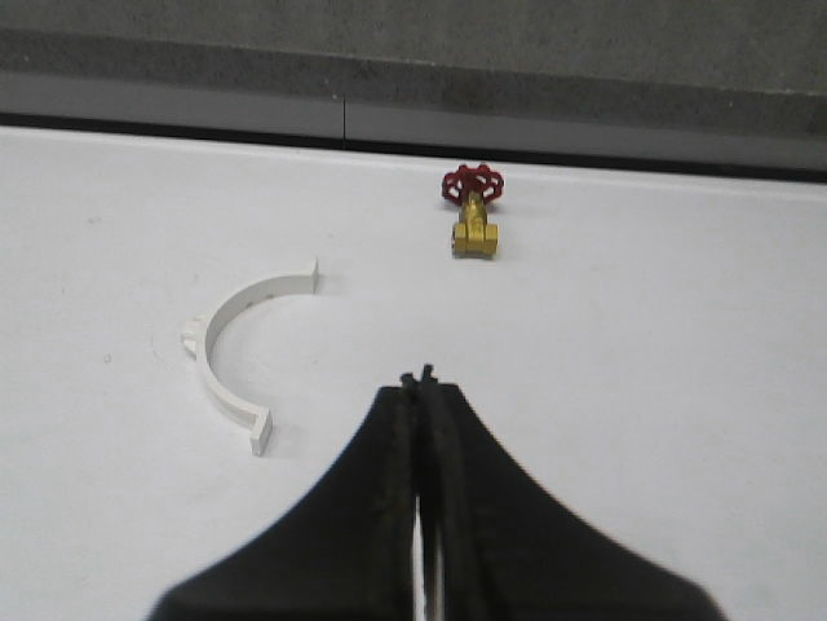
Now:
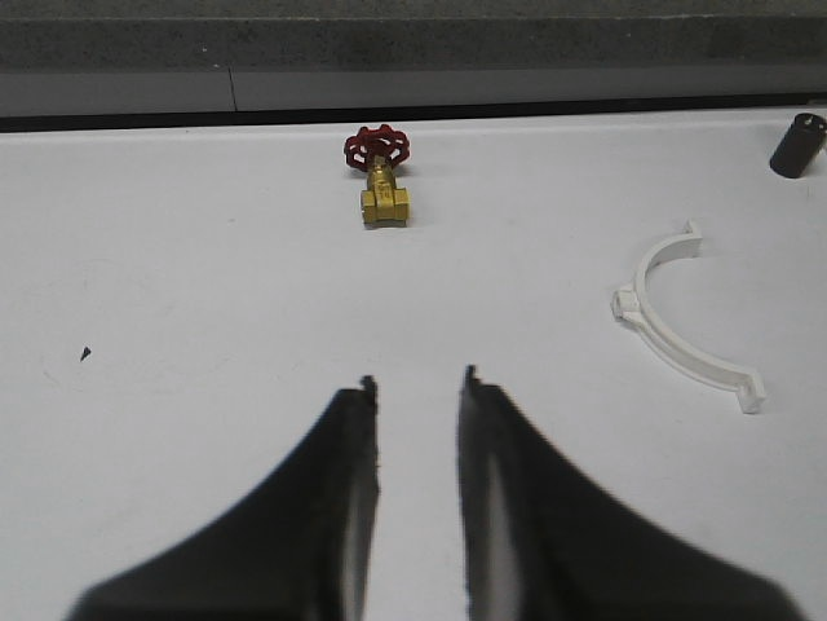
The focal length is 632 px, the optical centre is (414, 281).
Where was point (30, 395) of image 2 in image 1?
[139, 370]
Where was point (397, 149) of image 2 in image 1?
[491, 187]
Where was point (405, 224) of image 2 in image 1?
[491, 258]
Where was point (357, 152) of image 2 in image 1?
[453, 186]
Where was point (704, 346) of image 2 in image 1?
[784, 415]
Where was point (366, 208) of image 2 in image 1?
[456, 240]
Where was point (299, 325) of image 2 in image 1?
[383, 340]
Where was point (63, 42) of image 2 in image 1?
[206, 62]
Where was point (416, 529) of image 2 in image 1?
hidden
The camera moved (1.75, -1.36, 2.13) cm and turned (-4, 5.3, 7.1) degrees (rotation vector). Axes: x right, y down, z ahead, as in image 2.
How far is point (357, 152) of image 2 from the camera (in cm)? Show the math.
Same point in image 1: (453, 186)
Lens distortion: small
Corrected for the turn = (453, 186) rotated by (4, -5.3, -7.1) degrees = (380, 140)
Shift in x = 380 - 357 = 23 px
Pixels from centre = 380 - 414 = -34 px
Depth = (focal length · move right - pixels from centre · move ahead) / shift = (632 · 1.75 - (-34) · 2.13) / 23 = (1106 - (-72.42)) / 23 = 1178.42 / 23 = 51.2 cm
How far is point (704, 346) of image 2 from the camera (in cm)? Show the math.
Same point in image 1: (784, 415)
Lens distortion: small
Corrected for the turn = (784, 415) rotated by (4, -5.3, -7.1) degrees = (716, 324)
Shift in y = 324 - 346 = -22 px
Pixels from centre = 324 - 281 = 43 px
Depth = (focal length · move down - pixels from centre · move ahead) / shift = (632 · (-1.36) - 43 · 2.13) / (-22) = (-859.52 - 91.59) / (-22) = -951.11 / (-22) = 43.2 cm
